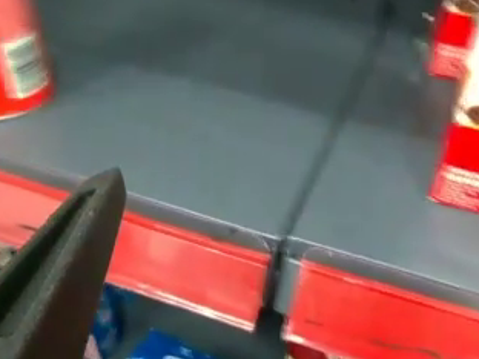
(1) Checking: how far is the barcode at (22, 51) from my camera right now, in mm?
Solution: 292 millimetres or so.
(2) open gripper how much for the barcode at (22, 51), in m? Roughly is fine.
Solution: 0.02 metres, roughly.
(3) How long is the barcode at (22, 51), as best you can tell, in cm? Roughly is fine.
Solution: Looks like 3 centimetres.
